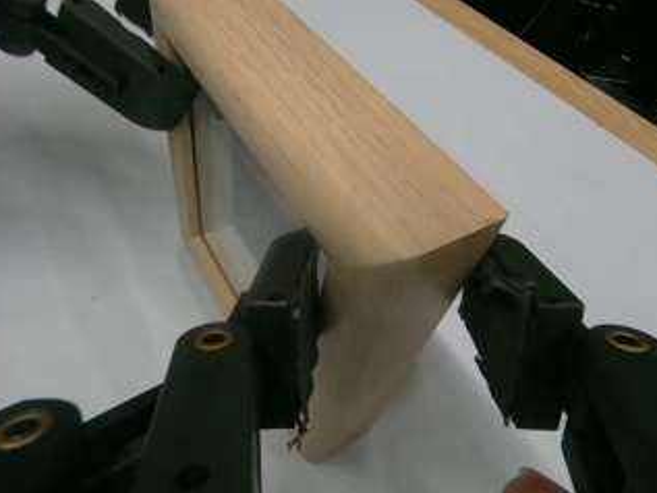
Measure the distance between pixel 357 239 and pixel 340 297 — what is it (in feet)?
0.04

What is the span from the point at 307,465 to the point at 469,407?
0.07 m

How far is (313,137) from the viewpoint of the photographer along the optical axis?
85 mm

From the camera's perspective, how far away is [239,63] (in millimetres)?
98

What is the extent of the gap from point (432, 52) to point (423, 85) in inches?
2.24

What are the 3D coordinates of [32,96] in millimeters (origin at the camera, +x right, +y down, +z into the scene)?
(-173, -88, 269)

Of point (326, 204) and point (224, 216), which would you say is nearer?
point (326, 204)

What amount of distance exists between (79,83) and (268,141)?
6.8 centimetres

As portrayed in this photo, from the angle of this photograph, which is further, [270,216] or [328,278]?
[270,216]

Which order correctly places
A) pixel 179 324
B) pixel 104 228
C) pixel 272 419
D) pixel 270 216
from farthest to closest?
1. pixel 104 228
2. pixel 179 324
3. pixel 270 216
4. pixel 272 419

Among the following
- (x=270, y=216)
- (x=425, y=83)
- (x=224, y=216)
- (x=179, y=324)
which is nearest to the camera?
(x=270, y=216)

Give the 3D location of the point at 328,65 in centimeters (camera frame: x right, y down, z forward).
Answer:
(0.0, -4.2, 10.4)

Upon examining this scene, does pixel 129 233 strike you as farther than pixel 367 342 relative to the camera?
Yes

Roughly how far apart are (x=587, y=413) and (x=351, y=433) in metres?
0.10

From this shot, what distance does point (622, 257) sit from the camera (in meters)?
0.25

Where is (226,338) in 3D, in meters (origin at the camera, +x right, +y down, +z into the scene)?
(-0.015, 0.014, 0.069)

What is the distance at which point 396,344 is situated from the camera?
0.10 meters

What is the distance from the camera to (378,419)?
0.18m

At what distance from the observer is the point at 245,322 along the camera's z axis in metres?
0.07

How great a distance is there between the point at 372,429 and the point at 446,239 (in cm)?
12.3

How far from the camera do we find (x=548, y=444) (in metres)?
0.18

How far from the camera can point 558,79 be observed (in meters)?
0.42

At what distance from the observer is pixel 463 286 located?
0.10 m
